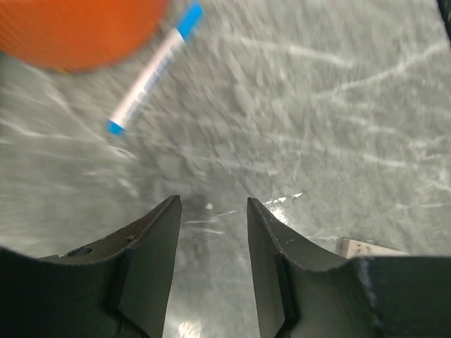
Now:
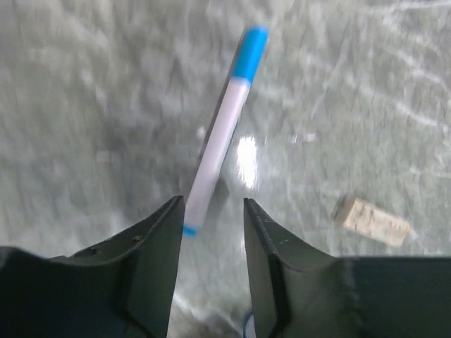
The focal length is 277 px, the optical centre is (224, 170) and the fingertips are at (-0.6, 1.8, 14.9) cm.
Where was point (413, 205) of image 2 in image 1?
[411, 237]
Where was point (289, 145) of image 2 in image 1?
[280, 204]
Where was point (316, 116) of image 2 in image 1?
[298, 177]
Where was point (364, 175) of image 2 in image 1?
[354, 218]
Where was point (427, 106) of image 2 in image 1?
[391, 152]
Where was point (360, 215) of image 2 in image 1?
[358, 253]
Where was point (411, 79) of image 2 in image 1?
[369, 134]
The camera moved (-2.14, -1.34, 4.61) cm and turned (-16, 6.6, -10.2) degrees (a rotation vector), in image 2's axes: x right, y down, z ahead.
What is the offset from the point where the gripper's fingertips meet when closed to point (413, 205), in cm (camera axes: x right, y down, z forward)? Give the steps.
Match in image 1: (411, 237)
Lens distortion: small
Without the rotation = (411, 237) rotated by (16, -6.6, 10.2) degrees = (355, 183)
Shift in x = 355 - 413 = -58 px
Pixels from centre = 355 - 224 = 131 px
Depth = (focal length * move right - pixels from centre * move ahead) / shift = (277 * (-2.14) - 131 * 4.61) / (-58) = (-592.78 - 603.91) / (-58) = -1196.69 / (-58) = 20.6 cm
Right of the camera ≈ 14.2 cm
Down from the camera ≈ 2.6 cm
Offset = (right, down, depth) - fingertips = (14.2, 2.6, 20.6) - (-0.6, 1.8, 14.9) = (14.8, 0.8, 5.7) cm
Would closing now pinch that exact spot? no
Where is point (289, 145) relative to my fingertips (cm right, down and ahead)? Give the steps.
Match in image 1: (280, 204)
Lens distortion: small
Without the rotation = (280, 204) rotated by (16, -6.6, 10.2) degrees = (247, 133)
Shift in x = 247 - 289 = -42 px
Pixels from centre = 247 - 224 = 23 px
Depth = (focal length * move right - pixels from centre * move ahead) / shift = (277 * (-2.14) - 23 * 4.61) / (-42) = (-592.78 - 106.03) / (-42) = -698.81 / (-42) = 16.6 cm
Right of the camera = (x - centre x) * depth / focal length = (289 - 224) * 16.6 / 277 = 3.9 cm
Down from the camera = (y - centre y) * depth / focal length = (145 - 170) * 16.6 / 277 = -1.5 cm
Offset = (right, down, depth) - fingertips = (3.9, -1.5, 16.6) - (-0.6, 1.8, 14.9) = (4.5, -3.3, 1.7) cm
Would closing now pinch that exact spot? no
